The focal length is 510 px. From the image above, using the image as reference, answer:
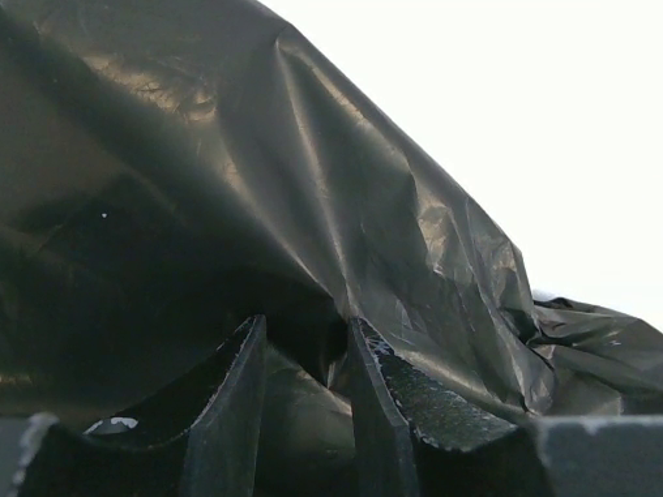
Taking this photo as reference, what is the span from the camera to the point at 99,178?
117mm

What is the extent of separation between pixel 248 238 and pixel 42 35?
0.06 m

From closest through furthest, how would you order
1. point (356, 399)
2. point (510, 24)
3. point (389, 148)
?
point (356, 399)
point (389, 148)
point (510, 24)

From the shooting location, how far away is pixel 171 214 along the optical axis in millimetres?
120

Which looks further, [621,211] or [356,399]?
[621,211]

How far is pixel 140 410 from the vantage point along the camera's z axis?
0.08 m

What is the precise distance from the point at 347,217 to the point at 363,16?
70mm

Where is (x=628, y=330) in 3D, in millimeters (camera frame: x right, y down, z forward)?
(110, 30, 189)

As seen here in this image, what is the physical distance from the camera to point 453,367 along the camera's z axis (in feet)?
0.52

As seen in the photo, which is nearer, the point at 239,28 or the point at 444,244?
the point at 239,28

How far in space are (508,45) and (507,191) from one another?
0.05 meters

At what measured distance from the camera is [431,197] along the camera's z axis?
0.16 m

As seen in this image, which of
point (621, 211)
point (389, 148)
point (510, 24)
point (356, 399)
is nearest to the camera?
point (356, 399)

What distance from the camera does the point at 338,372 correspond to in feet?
0.47

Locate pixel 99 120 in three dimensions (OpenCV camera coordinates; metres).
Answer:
(-0.052, -0.029, 0.113)

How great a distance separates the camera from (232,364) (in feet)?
0.33

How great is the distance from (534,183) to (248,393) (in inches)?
5.59

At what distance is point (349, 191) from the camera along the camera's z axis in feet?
0.47

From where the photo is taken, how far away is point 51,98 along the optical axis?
111 millimetres

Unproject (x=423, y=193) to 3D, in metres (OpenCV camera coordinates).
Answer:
(0.028, -0.016, 0.155)

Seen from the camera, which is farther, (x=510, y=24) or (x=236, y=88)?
(x=510, y=24)

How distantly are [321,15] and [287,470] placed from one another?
0.14 m

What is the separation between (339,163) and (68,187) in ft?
0.23
